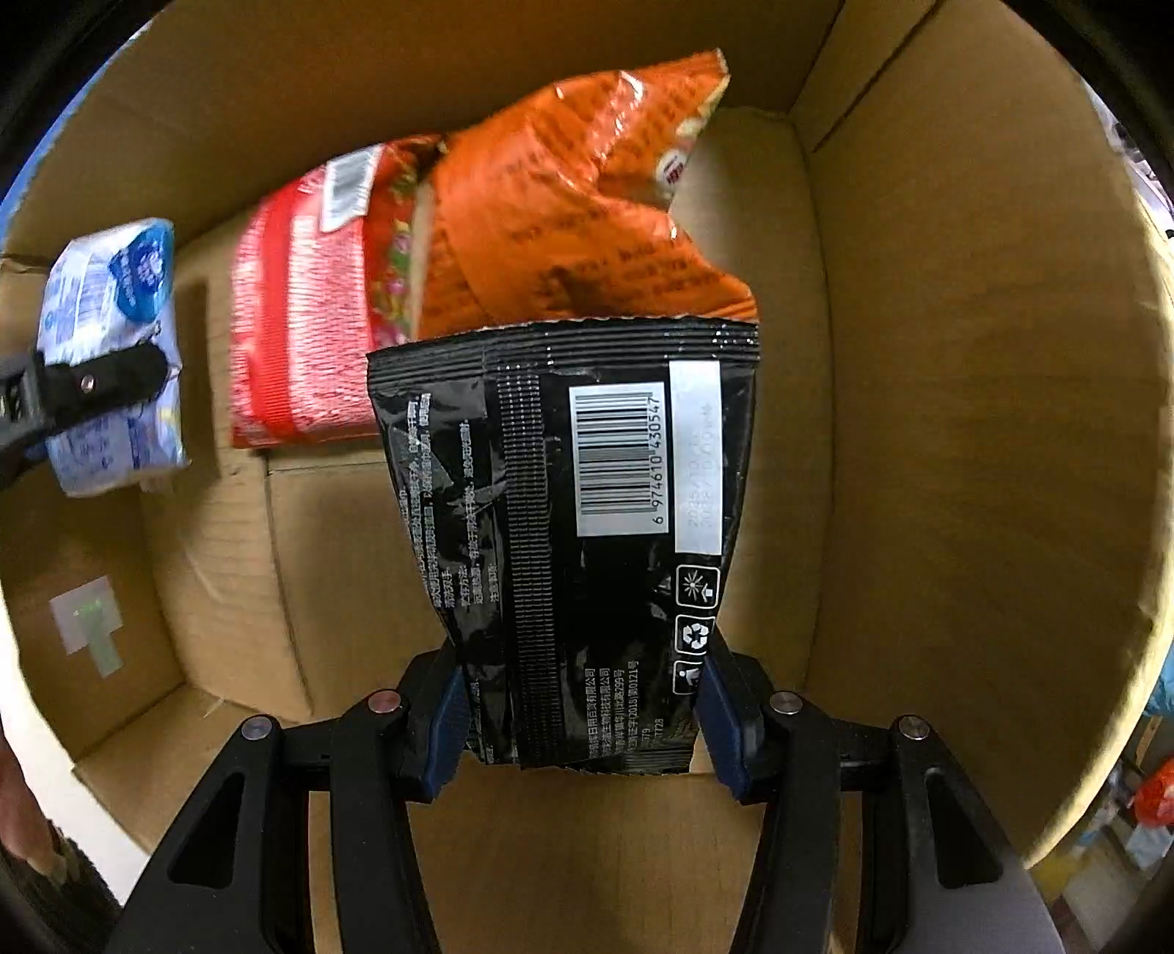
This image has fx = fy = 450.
gripper opening for the black pack (meters): 0.06
the black pack distance from lens (meters): 0.08
